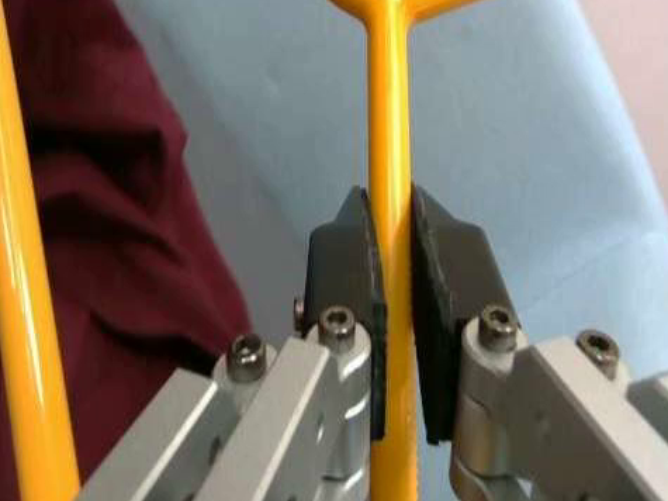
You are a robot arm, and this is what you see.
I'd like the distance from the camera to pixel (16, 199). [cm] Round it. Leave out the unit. 12
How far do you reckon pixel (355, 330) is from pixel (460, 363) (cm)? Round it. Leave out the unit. 2
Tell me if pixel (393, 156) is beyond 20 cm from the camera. no
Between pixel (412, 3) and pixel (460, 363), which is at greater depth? pixel (412, 3)
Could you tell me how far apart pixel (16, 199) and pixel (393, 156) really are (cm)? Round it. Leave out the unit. 10
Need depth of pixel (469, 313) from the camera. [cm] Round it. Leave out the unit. 9
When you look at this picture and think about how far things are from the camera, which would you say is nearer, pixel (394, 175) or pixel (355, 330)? pixel (355, 330)
